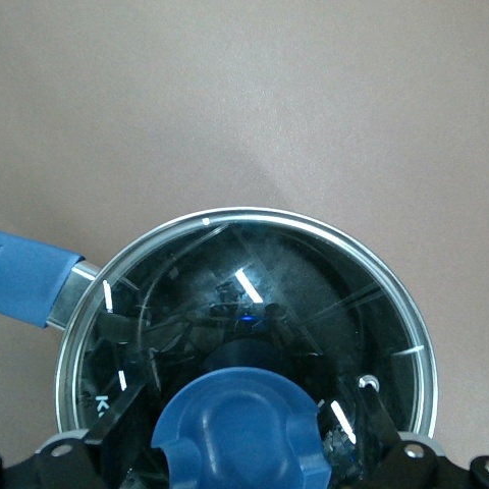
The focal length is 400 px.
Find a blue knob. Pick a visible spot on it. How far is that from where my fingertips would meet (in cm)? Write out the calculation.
Where the fingertips would meet: at (252, 398), depth ≈ 16.4 cm
Blue knob: at (238, 433), depth ≈ 13.2 cm
Forward = object depth − fingertip depth = 13.2 − 16.4 = -3.2 cm
Right of the fingertips ≈ -0.3 cm
Down from the fingertips ≈ 0.0 cm
Straight-line distance = √(forward² + right² + down²) = √((-3.2)² + (-0.3)² + 0.0²) = 3.2 cm
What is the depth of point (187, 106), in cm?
25.2
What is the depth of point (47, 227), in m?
0.254
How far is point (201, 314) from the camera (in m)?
0.184
